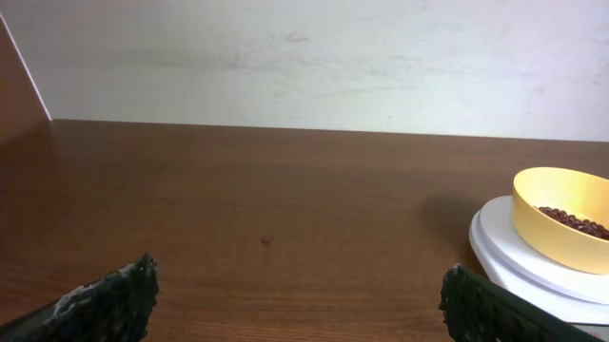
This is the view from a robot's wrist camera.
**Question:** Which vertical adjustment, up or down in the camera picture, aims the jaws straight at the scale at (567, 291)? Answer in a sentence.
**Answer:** Move the hand down.

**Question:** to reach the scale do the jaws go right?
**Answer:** Yes

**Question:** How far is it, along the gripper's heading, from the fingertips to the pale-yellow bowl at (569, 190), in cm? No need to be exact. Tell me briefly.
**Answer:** Looks like 22cm.

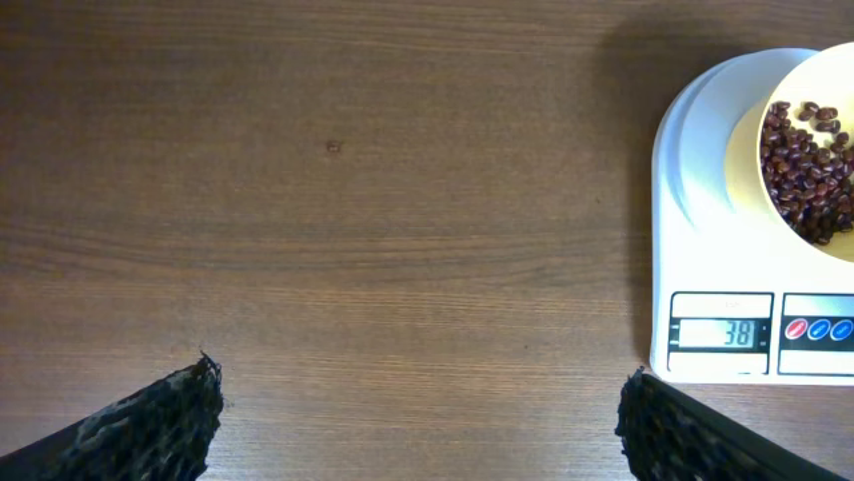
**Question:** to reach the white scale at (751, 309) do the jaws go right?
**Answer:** Yes

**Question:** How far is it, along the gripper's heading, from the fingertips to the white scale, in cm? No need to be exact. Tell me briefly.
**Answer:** Looks like 17cm.

